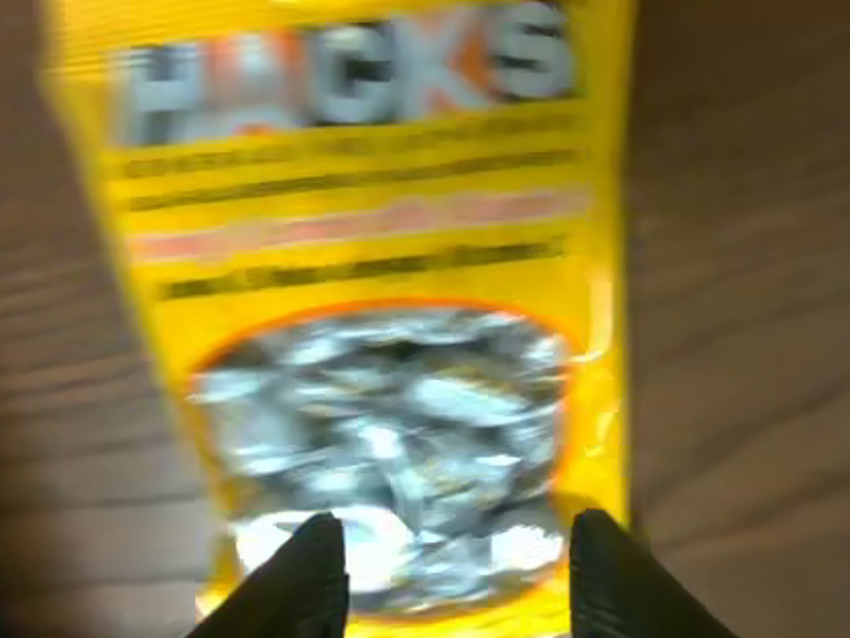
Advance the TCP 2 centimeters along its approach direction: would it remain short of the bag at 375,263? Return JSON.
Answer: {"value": true}
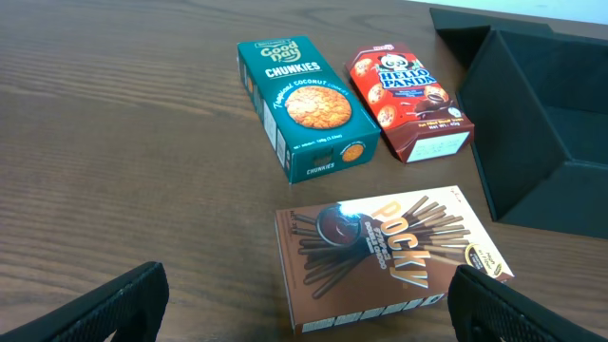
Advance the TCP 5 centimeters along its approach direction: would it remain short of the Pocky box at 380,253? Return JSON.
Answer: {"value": true}
